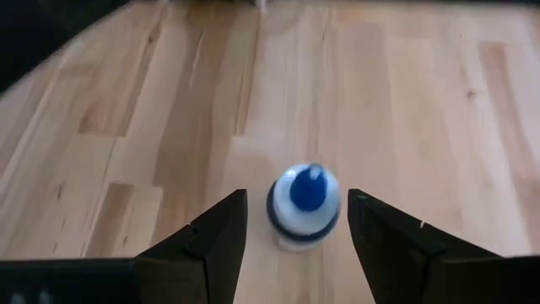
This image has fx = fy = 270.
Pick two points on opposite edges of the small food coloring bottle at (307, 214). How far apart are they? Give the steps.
Real span ≈ 3.6 cm
Opposite edges: (291, 167), (318, 242)
Apparent span = sqrt((318 - 291)^2 + (242 - 167)^2) = 80 px
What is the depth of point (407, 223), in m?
0.074
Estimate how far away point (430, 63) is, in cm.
25.4
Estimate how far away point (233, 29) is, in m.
0.274
